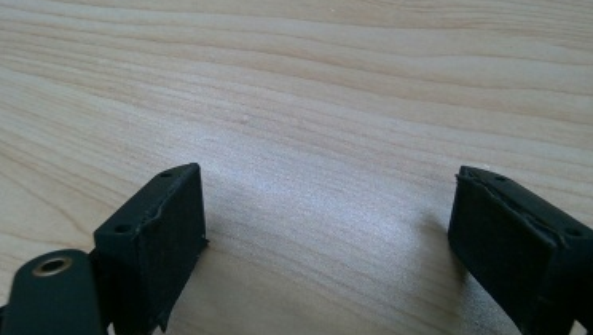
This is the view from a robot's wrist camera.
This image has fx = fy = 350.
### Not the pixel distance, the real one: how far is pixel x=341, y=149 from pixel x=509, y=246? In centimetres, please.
They're about 6.0 centimetres apart.

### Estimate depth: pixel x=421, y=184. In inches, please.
4.3 inches, roughly.

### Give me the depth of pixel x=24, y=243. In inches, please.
Close to 4.0 inches.

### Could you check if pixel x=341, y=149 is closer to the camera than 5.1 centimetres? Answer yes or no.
no

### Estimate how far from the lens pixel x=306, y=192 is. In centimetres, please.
Approximately 10.9 centimetres.

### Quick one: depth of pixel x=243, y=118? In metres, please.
About 0.123 metres from the camera.

